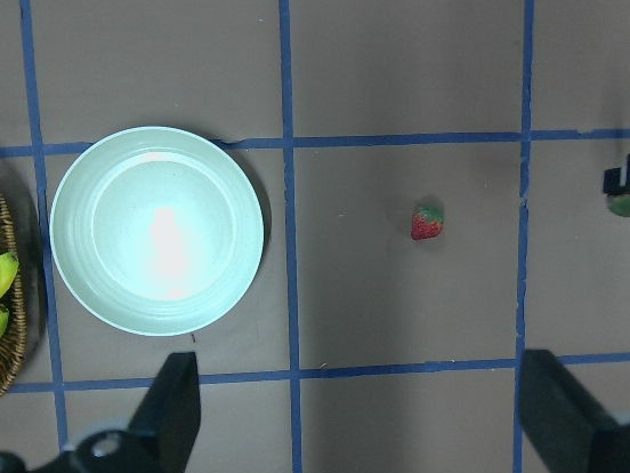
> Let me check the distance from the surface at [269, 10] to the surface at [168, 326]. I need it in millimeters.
315 mm
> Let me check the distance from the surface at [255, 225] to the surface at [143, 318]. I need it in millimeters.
140 mm
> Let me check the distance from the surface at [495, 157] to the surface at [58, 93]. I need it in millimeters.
427 mm
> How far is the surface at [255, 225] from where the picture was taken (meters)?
0.510 m
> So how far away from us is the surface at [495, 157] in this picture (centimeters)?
53.3 cm
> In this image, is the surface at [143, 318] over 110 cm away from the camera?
no
